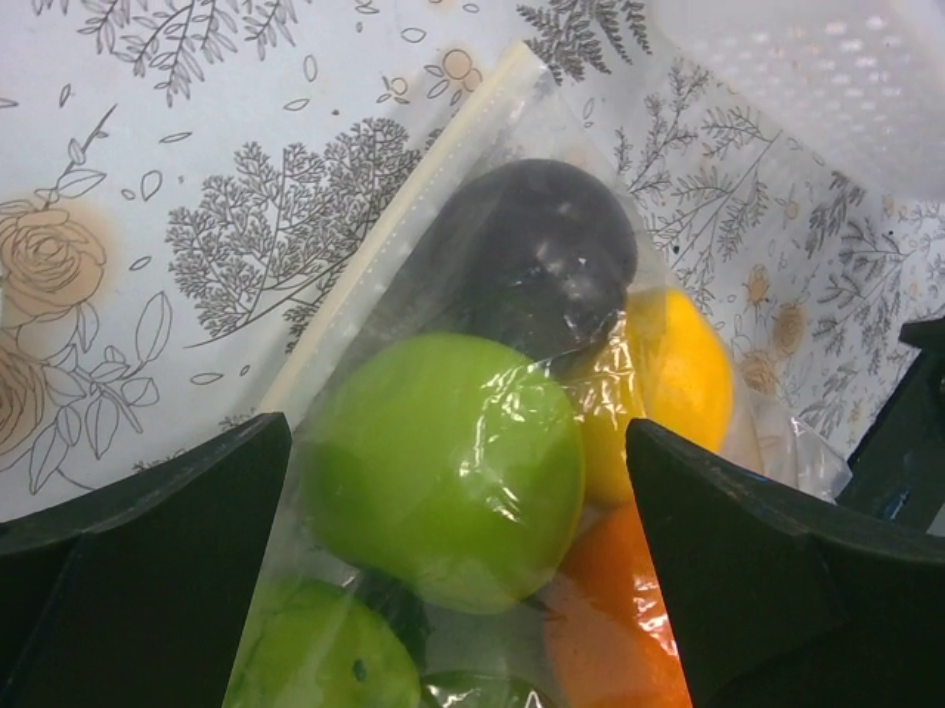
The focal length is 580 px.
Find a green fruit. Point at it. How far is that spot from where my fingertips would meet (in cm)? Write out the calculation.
Where the fingertips would meet: at (455, 429), depth ≈ 14.9 cm
Green fruit: at (445, 465), depth ≈ 14.4 cm
Forward = object depth - fingertip depth = 14.4 - 14.9 = -0.5 cm
Right of the fingertips ≈ -0.3 cm
Down from the fingertips ≈ 0.8 cm
Total distance = √(forward² + right² + down²) = √((-0.5)² + (-0.3)² + 0.8²) = 1.0 cm
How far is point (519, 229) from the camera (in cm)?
16.6
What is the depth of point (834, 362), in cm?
34.3
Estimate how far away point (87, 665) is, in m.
0.072
